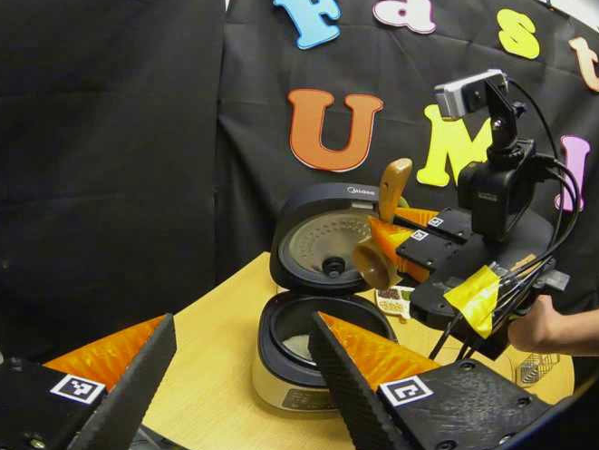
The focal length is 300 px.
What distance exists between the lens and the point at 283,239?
40.8 cm

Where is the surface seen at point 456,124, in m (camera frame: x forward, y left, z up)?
(0.749, -0.497, 0.326)

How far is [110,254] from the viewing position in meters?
0.735

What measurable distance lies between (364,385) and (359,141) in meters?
0.839

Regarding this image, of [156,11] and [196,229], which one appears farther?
[196,229]

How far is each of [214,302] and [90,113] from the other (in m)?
0.637

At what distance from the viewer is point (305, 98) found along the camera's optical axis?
833 millimetres

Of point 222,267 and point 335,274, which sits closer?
point 335,274

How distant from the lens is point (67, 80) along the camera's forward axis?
45.6cm

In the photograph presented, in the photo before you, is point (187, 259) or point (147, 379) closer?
point (147, 379)

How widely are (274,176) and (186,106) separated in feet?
1.272

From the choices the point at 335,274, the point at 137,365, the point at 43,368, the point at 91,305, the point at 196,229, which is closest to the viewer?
the point at 43,368

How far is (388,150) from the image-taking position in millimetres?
822

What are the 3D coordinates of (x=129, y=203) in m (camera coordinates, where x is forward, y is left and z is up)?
(0.742, 0.498, 0.063)

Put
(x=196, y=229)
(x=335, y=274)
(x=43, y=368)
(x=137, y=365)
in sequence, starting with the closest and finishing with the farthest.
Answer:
(x=43, y=368), (x=137, y=365), (x=335, y=274), (x=196, y=229)

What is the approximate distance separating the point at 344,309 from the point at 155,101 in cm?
79.2

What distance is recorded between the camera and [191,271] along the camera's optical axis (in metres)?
1.015

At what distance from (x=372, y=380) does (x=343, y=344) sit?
0.032 m

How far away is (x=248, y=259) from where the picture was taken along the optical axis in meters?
1.056

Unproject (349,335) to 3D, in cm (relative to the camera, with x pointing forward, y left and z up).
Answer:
(13.0, -2.6, -6.0)

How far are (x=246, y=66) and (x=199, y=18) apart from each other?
0.261m

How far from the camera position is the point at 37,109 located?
1.393ft

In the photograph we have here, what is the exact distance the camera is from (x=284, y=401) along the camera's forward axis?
0.358 m
